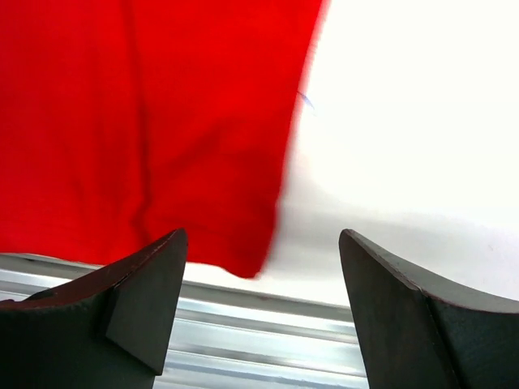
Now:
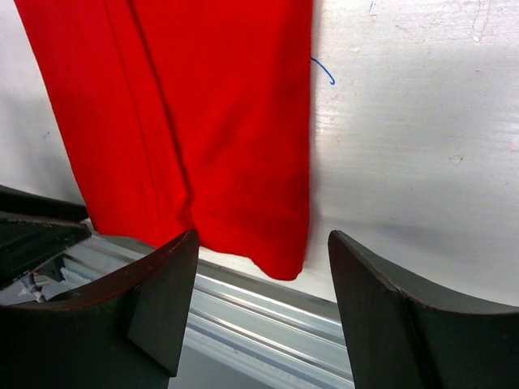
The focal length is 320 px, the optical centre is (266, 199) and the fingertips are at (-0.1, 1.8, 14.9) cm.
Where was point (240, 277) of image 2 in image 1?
[184, 285]
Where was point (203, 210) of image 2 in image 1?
[163, 216]
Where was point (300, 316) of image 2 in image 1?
[254, 316]
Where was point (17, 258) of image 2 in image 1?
out of view
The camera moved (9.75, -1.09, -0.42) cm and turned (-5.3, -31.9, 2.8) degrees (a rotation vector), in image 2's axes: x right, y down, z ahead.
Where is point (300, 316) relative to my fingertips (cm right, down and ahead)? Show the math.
In image 1: (254, 316)
Lens distortion: small
Without the rotation = (254, 316) rotated by (5.3, 31.9, -2.8) degrees = (452, 294)
Parallax in x = 452 - 300 = 152 px
Pixels from centre = 452 - 266 = 186 px
Depth = (focal length × move right - pixels from centre × move ahead) / parallax = (320 × 9.75 - 186 × (-0.42)) / 152 = (3120 - (-78.12)) / 152 = 3198.12 / 152 = 21.0 cm
Right of the camera = (x - centre x) × depth / focal length = (300 - 266) × 21.0 / 320 = 2.2 cm
Down from the camera = (y - centre y) × depth / focal length = (316 - 199) × 21.0 / 320 = 7.7 cm
From the fingertips = (right, down, depth) - fingertips = (2.2, 7.7, 21.0) - (-0.1, 1.8, 14.9) = (2.3, 5.9, 6.1) cm
Is that point where the fingertips would close? no
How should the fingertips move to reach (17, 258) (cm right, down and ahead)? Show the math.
In image 1: out of view, so can't triangulate
Estimated depth ≈ 23.7 cm
Right of the camera ≈ -18.7 cm
Down from the camera ≈ 4.4 cm
From the fingertips = (right, down, depth) - fingertips = (-18.7, 4.4, 23.7) - (-0.1, 1.8, 14.9) = (-18.6, 2.6, 8.8) cm
Is that point where the fingertips would close? no
